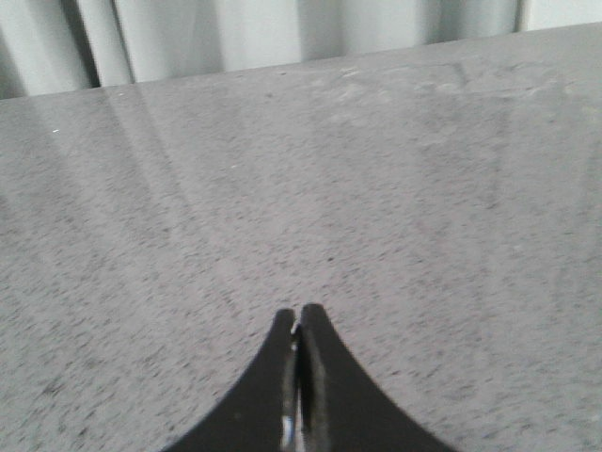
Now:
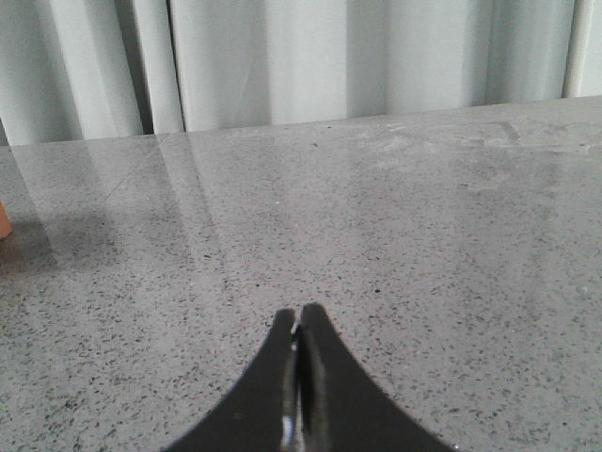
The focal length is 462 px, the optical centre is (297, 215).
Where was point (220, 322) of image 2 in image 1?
[184, 300]
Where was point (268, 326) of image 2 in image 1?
[230, 302]
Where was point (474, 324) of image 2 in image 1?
[415, 288]
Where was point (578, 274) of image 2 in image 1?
[510, 232]
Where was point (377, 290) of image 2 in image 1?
[330, 259]
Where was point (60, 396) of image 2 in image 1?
[39, 383]
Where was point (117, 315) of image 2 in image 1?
[83, 298]
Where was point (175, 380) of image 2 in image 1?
[145, 361]
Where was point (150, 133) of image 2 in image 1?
[97, 86]
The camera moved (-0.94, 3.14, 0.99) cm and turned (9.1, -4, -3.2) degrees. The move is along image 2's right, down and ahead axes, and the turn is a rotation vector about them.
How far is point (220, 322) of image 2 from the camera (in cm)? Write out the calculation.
Same point in image 1: (184, 300)
Lens distortion: small
Without the rotation = (184, 300) rotated by (-9.1, 4, 3.2) degrees = (207, 371)
Parallax in y = 371 − 322 = 49 px
Pixels from centre = 371 − 215 = 156 px
Depth = (focal length × move down − pixels from centre × move ahead) / parallax = (462 × 3.14 − 156 × 0.99) / 49 = (1450.68 − 154.44) / 49 = 1296.24 / 49 = 26.5 cm
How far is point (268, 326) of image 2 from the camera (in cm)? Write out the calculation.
Same point in image 1: (230, 302)
Lens distortion: small
Without the rotation = (230, 302) rotated by (-9.1, 4, 3.2) degrees = (254, 377)
Parallax in y = 377 − 326 = 51 px
Pixels from centre = 377 − 215 = 162 px
Depth = (focal length × move down − pixels from centre × move ahead) / parallax = (462 × 3.14 − 162 × 0.99) / 51 = (1450.68 − 160.38) / 51 = 1290.3 / 51 = 25.3 cm
